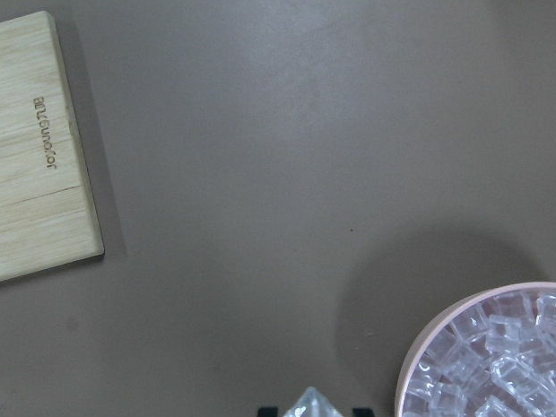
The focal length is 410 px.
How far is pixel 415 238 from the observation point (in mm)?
378

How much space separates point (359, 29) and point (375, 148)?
118 millimetres

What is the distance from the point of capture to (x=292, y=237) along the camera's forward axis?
0.383 metres

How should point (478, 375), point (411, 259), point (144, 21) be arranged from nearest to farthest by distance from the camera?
point (478, 375) → point (411, 259) → point (144, 21)

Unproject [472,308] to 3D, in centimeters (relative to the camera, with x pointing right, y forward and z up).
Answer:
(13.6, 29.1, -7.0)

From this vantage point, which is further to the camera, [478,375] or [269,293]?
[269,293]

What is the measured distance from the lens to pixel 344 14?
39.9 cm

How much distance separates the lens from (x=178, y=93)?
0.399 m

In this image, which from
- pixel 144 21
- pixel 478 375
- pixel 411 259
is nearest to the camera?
pixel 478 375

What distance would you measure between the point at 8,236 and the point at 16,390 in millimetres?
142

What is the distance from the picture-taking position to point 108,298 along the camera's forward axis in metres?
0.385

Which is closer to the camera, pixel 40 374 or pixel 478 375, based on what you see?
pixel 478 375

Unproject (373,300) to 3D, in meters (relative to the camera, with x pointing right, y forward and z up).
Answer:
(0.086, 0.374, -0.083)

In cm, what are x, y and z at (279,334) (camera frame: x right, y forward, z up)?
(0.1, 37.5, -11.4)

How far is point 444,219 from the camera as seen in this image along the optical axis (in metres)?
0.378

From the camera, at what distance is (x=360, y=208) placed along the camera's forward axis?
38.3 centimetres

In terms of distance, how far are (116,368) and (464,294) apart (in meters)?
0.321

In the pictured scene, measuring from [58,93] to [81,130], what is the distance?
38 millimetres

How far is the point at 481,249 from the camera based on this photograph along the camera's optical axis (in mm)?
374

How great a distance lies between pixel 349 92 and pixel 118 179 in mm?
234

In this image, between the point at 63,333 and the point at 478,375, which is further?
the point at 63,333

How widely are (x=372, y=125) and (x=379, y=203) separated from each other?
0.242ft

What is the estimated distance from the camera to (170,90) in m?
0.400
